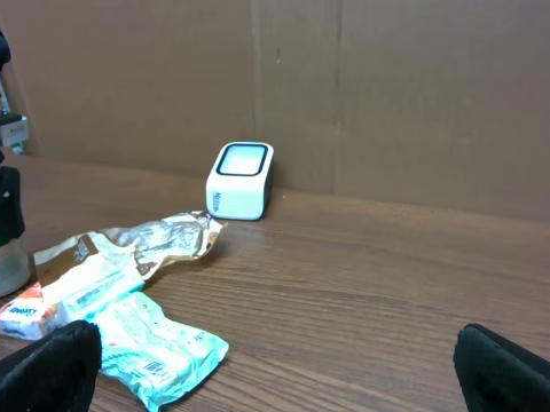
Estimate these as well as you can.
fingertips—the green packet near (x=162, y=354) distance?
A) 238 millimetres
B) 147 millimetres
A)

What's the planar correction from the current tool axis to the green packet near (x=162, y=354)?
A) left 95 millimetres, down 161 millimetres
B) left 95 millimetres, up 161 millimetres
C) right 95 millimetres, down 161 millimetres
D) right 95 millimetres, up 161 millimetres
A)

